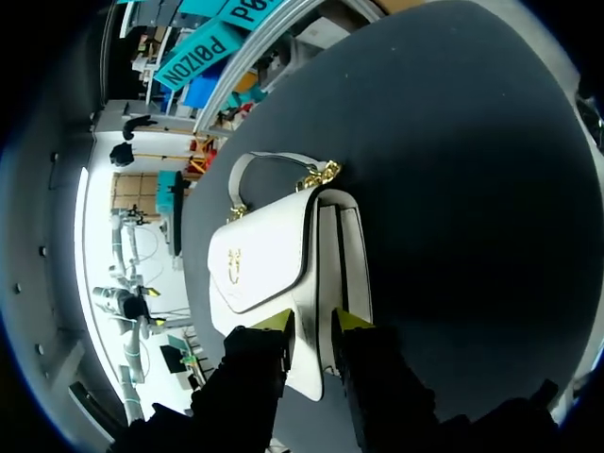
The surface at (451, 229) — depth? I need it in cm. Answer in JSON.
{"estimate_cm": 9.4}
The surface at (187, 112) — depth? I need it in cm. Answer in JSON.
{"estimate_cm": 242.0}
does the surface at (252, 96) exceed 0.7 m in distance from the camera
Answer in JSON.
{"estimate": true}
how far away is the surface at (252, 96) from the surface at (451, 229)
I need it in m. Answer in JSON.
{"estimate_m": 2.207}
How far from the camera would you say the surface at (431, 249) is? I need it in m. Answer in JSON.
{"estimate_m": 0.104}
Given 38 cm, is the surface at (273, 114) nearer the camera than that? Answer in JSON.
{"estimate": true}
